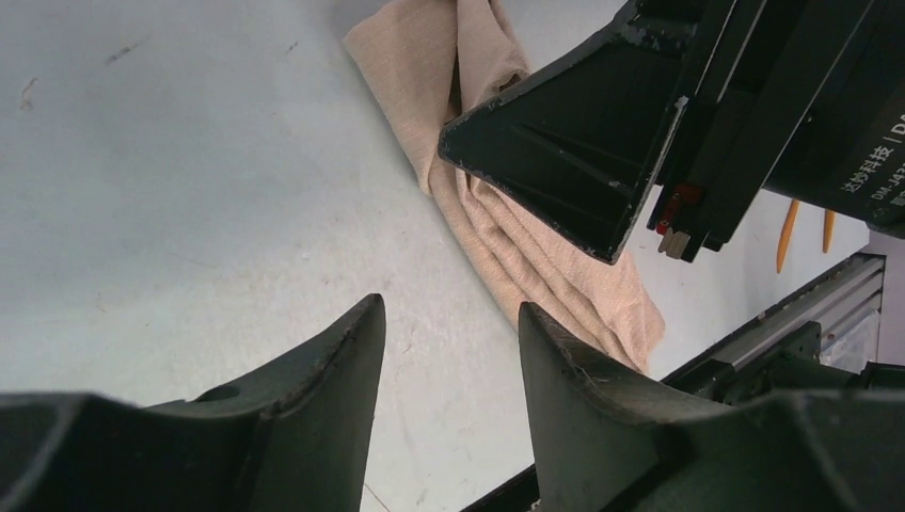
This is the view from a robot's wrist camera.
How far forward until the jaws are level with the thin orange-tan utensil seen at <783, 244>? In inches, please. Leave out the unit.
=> 8.4
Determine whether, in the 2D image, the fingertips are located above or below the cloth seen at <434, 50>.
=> Below
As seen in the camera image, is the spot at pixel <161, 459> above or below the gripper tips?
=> Below
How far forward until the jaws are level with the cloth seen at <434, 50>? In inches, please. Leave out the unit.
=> 5.0
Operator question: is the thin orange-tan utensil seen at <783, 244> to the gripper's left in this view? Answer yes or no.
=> No
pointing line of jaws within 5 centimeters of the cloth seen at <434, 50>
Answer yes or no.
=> Yes
